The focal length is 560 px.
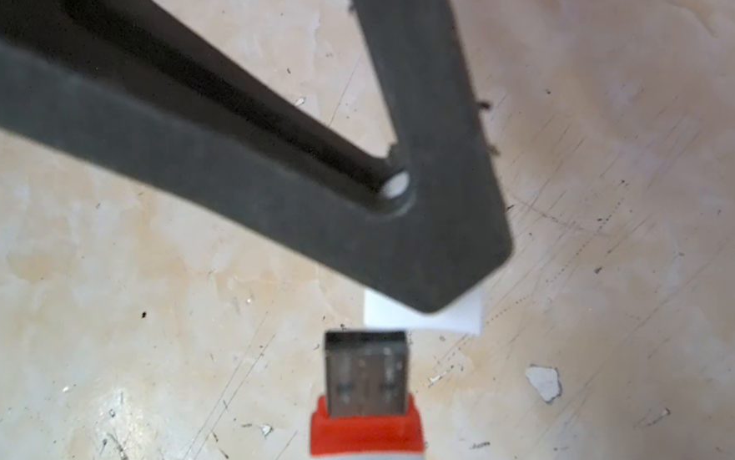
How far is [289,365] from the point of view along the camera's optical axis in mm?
228

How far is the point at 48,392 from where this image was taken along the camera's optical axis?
0.23m

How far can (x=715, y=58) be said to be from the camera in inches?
9.81

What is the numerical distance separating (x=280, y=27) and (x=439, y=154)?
0.23 m

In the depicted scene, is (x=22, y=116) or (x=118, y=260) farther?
(x=118, y=260)

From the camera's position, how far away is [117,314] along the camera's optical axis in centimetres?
23.8

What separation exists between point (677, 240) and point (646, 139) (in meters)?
0.04

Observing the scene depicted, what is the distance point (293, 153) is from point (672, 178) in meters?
0.22

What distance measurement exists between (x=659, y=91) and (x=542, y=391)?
0.437ft

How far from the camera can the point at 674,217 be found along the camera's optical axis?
232mm

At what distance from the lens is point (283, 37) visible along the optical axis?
10.52 inches

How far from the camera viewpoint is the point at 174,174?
6.4 cm

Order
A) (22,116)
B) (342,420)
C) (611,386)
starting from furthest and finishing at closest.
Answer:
(611,386), (342,420), (22,116)

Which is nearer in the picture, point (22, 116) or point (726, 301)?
point (22, 116)

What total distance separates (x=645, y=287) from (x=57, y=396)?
0.24 meters

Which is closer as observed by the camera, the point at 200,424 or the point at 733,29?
the point at 200,424

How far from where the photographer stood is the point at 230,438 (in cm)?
22.2

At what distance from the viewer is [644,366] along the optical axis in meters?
0.22

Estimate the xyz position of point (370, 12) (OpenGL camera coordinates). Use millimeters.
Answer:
(0, 21, -57)

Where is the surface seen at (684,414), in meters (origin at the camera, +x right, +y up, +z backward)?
(0.117, -0.063, -0.214)

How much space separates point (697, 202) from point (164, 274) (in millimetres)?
225

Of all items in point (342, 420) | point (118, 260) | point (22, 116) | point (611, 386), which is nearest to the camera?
point (22, 116)

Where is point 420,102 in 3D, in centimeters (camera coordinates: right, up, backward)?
(0.6, 1.3, -6.1)
